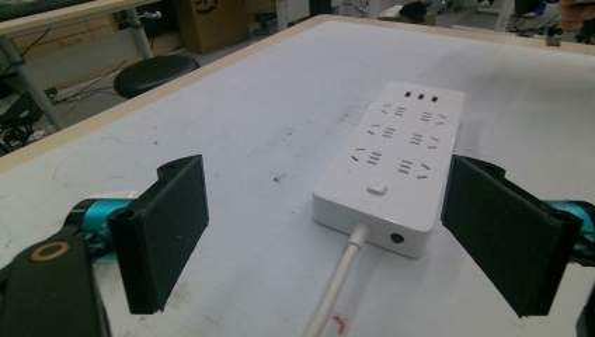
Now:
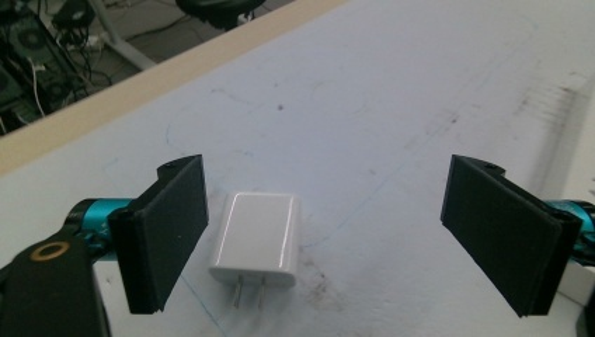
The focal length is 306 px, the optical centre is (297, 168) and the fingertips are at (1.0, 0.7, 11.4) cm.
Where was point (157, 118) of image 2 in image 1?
[50, 164]
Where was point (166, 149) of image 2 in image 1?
[51, 184]
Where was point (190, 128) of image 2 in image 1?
[76, 166]
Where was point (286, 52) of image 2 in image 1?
[172, 105]
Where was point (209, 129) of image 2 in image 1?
[93, 165]
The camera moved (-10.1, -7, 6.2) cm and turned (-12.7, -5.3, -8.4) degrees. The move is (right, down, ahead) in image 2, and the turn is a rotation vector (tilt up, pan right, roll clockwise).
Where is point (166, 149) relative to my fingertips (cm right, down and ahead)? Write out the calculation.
Same point in image 1: (51, 184)
Lens distortion: small
Corrected for the turn = (51, 184) rotated by (12.7, 5.3, 8.4) degrees = (94, 84)
Shift in x = 94 - 166 = -72 px
Pixels from centre = 94 - 297 = -203 px
Depth = (focal length × move right - pixels from centre × move ahead) / shift = (306 × (-10.1) - (-203) × 6.2) / (-72) = (-3090.6 - (-1258.6)) / (-72) = -1832 / (-72) = 25.4 cm
Right of the camera = (x - centre x) × depth / focal length = (166 - 297) × 25.4 / 306 = -10.9 cm
Down from the camera = (y - centre y) × depth / focal length = (149 - 168) × 25.4 / 306 = -1.6 cm
Offset = (right, down, depth) - fingertips = (-10.9, -1.6, 25.4) - (1.0, 0.7, 11.4) = (-11.9, -2.3, 14.0) cm
Between the fingers? no
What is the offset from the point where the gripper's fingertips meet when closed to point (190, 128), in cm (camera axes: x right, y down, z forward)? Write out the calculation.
Same point in image 1: (76, 166)
Lens distortion: small
Corrected for the turn = (76, 166) rotated by (12.7, 5.3, 8.4) degrees = (117, 69)
Shift in x = 117 - 190 = -73 px
Pixels from centre = 117 - 297 = -180 px
Depth = (focal length × move right - pixels from centre × move ahead) / shift = (306 × (-10.1) - (-180) × 6.2) / (-73) = (-3090.6 - (-1116)) / (-73) = -1974.6 / (-73) = 27.0 cm
Right of the camera = (x - centre x) × depth / focal length = (190 - 297) × 27.0 / 306 = -9.4 cm
Down from the camera = (y - centre y) × depth / focal length = (128 - 168) × 27.0 / 306 = -3.5 cm
Offset = (right, down, depth) - fingertips = (-9.4, -3.5, 27.0) - (1.0, 0.7, 11.4) = (-10.4, -4.2, 15.6) cm
Between the fingers? no
